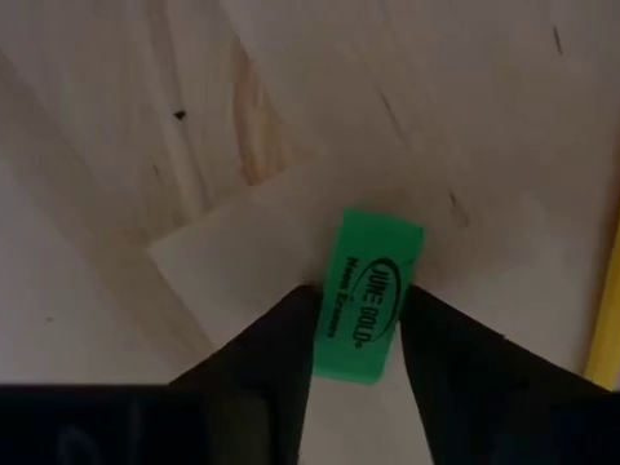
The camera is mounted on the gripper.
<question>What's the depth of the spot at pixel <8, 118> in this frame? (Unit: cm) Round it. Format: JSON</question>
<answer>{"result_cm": 9}</answer>
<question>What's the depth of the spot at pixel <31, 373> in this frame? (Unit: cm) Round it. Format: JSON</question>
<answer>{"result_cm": 11}</answer>
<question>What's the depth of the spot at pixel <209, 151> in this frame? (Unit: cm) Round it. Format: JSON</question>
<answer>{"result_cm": 9}</answer>
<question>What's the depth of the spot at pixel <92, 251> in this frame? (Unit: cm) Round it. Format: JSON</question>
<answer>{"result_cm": 10}</answer>
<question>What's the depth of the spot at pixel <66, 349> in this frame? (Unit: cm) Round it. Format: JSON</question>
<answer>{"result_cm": 11}</answer>
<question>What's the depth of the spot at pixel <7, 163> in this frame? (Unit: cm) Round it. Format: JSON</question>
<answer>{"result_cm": 9}</answer>
